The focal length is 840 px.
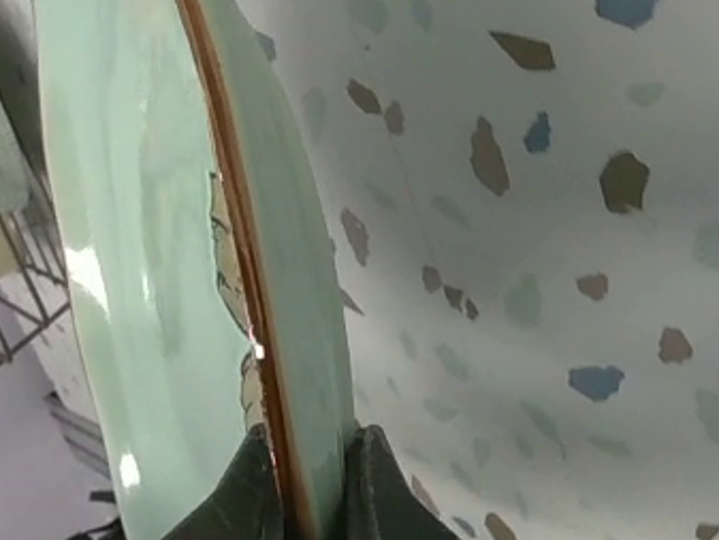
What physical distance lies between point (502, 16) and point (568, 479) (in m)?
0.14

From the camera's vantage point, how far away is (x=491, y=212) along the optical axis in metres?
0.23

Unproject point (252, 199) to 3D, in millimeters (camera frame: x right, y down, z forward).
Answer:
(-13, -8, 101)

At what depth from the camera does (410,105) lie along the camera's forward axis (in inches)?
9.21

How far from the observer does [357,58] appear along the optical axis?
241mm

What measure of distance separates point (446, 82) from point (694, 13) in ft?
0.23

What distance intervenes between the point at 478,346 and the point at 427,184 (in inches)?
2.11

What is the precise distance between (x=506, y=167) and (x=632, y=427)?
0.255 feet

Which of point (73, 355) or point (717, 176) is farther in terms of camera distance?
point (73, 355)

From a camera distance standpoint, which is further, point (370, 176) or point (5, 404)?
point (5, 404)

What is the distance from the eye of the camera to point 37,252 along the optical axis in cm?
55.7

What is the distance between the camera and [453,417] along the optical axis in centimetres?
28.8

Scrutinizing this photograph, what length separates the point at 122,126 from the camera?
0.19 m

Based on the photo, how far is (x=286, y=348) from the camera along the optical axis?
108mm

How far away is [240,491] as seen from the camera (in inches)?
4.10

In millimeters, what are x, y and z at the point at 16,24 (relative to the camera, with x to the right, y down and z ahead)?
(-172, -122, 421)

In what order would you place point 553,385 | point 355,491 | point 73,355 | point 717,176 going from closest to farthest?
point 355,491, point 717,176, point 553,385, point 73,355

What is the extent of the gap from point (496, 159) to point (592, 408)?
0.07 metres

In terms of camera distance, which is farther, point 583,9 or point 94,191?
point 94,191

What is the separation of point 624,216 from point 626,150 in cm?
1.7

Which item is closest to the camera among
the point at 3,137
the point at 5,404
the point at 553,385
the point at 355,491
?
the point at 355,491

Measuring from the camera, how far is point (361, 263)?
11.31 inches

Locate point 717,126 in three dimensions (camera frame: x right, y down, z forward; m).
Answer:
(0.071, -0.028, 0.171)
